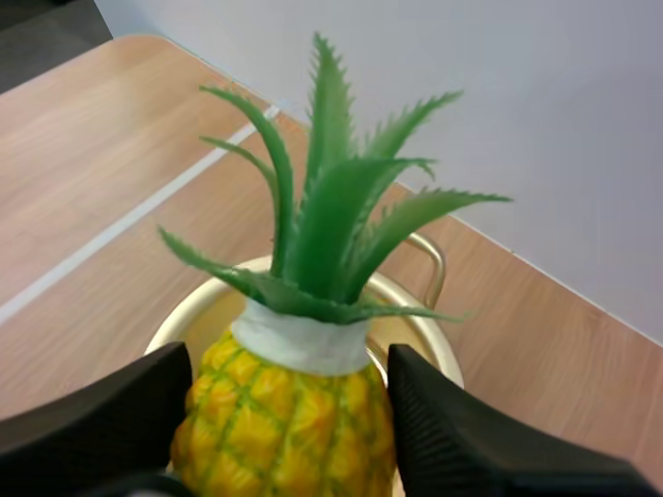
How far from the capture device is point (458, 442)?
68mm

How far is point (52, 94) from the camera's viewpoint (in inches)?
16.01

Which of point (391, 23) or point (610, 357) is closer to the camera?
point (391, 23)

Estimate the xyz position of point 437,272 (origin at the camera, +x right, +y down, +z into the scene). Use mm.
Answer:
(81, 16, 313)

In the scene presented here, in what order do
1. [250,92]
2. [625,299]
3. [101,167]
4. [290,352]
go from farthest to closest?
[250,92]
[101,167]
[625,299]
[290,352]

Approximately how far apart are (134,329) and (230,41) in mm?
281

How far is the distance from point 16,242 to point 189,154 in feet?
0.509

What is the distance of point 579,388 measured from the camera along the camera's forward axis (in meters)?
0.274

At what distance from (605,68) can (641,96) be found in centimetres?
2.1

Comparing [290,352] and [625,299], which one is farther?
[625,299]

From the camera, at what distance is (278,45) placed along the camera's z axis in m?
0.342

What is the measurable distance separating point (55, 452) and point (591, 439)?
29.9 centimetres

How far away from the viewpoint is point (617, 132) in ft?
0.679

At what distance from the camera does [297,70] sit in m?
0.350

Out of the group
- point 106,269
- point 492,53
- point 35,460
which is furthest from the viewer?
point 106,269

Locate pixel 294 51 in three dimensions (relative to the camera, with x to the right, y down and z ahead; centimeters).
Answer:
(-3.3, -16.8, 33.3)

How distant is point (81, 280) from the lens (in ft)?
0.991

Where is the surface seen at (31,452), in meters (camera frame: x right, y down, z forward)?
(-0.047, 0.031, 0.063)

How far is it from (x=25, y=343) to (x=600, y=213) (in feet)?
1.283

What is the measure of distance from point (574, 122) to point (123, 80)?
425 mm

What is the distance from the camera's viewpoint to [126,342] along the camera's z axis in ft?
0.913

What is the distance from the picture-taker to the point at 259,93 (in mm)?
415

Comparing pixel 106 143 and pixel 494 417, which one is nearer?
pixel 494 417
